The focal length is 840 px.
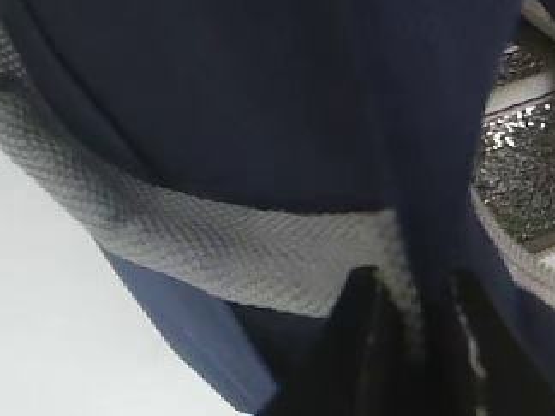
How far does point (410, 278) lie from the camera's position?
0.370 ft

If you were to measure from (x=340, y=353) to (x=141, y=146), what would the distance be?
0.220 feet

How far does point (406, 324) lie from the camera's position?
10.9 centimetres

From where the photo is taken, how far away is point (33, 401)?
31.8cm

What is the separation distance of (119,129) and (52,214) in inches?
6.41

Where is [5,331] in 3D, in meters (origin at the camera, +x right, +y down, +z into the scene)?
(-0.091, 0.041, 0.311)

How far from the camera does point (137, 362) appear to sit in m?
0.320

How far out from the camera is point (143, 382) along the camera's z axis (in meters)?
0.322

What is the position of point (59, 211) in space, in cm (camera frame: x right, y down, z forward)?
(-7.4, 0.0, 30.5)

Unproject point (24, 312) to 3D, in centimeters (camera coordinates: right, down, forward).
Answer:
(-8.5, 3.5, 31.1)

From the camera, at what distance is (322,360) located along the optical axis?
9.3cm

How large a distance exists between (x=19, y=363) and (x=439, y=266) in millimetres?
234

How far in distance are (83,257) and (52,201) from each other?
0.074 feet

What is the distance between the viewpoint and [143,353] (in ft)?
1.049

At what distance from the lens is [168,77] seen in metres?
0.137

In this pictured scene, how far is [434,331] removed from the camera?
102 mm
